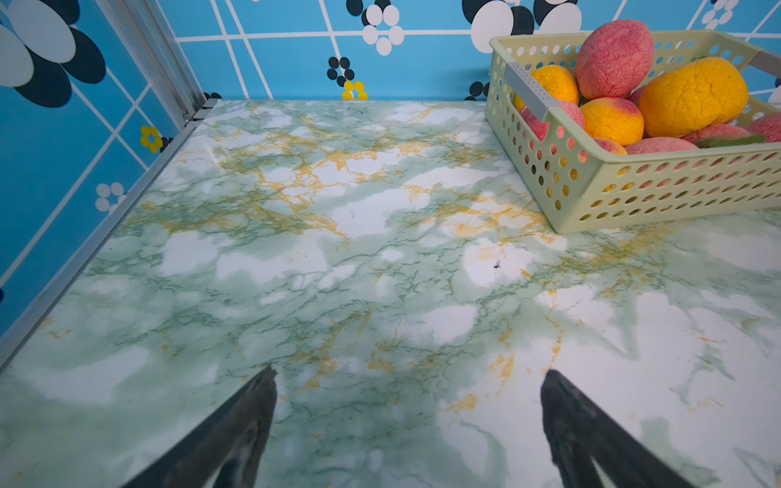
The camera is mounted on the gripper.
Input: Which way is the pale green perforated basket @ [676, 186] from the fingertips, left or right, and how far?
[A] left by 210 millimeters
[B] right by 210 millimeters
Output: [B] right by 210 millimeters
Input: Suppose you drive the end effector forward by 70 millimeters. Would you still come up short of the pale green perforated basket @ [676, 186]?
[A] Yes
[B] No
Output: [A] Yes
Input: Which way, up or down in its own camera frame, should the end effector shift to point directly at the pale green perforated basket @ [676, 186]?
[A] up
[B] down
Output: [A] up
